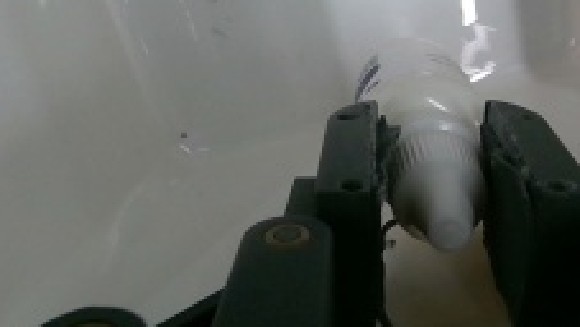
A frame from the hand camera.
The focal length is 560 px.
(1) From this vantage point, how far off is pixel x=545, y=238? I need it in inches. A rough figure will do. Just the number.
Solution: 3
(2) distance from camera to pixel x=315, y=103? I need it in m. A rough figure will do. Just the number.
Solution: 0.19
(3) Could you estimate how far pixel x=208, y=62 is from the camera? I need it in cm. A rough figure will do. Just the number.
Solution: 19
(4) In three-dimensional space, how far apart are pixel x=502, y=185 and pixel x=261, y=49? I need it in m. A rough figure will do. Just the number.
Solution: 0.12
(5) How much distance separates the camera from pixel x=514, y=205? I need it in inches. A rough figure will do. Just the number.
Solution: 3
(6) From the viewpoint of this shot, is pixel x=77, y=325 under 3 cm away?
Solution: Nope
